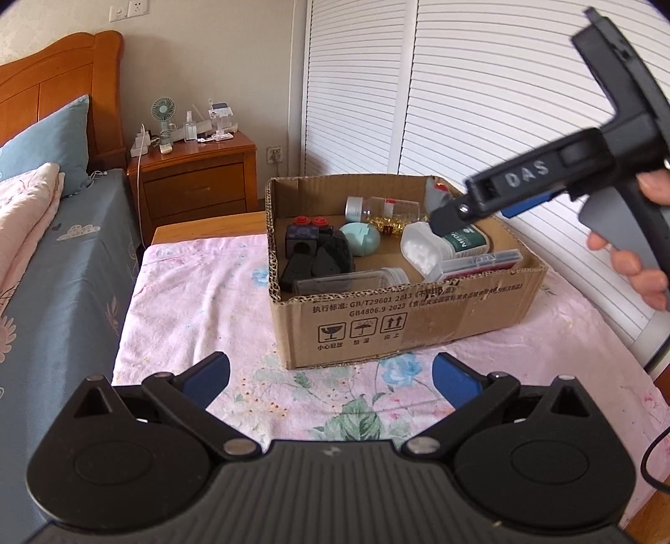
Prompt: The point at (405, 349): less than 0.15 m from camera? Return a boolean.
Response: False

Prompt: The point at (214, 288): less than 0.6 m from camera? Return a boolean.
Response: True

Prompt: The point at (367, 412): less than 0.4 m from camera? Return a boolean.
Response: True

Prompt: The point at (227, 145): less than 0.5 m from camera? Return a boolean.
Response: False

